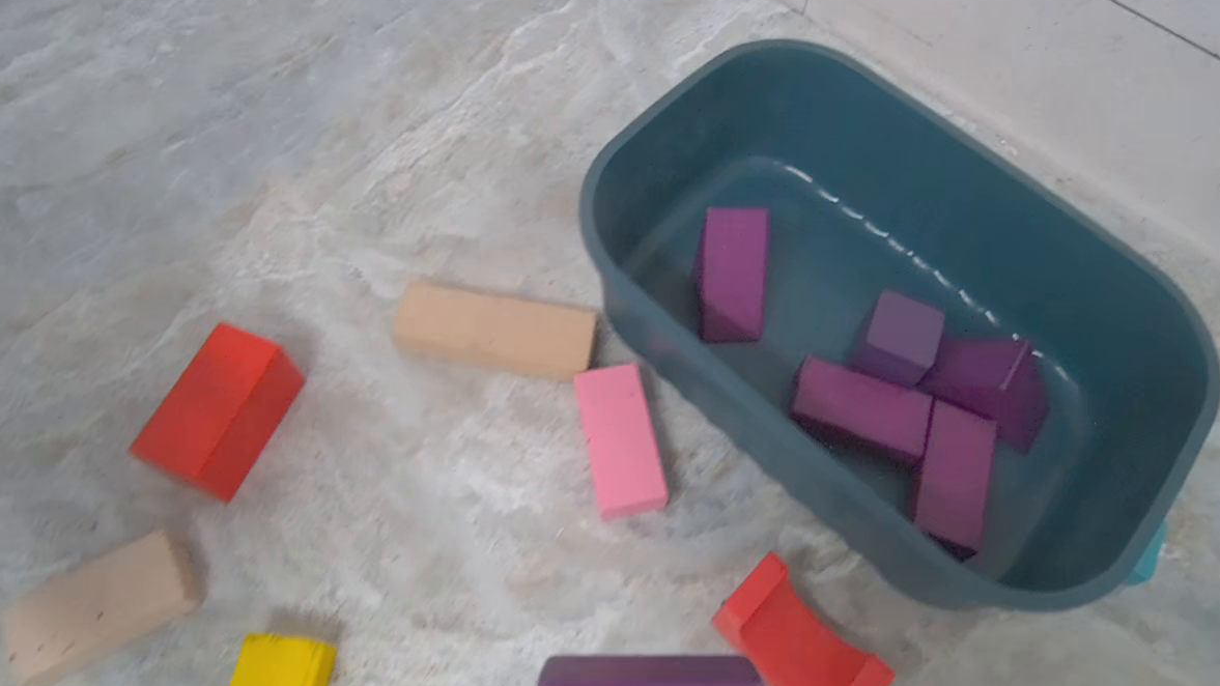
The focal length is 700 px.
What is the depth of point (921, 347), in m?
0.311
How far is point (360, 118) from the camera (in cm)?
38.3
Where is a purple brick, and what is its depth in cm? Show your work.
Position in the image: (849, 406)
Opposite edges: (795, 388), (926, 432)
Size in the image = sqrt((926 - 795)^2 + (432 - 388)^2) = 138 px
Physical size ≈ 6.1 cm
Depth = focal length * physical size / size in the image = 700 * 6.1 / 138 = 30.9 cm
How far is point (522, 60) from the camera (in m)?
0.409
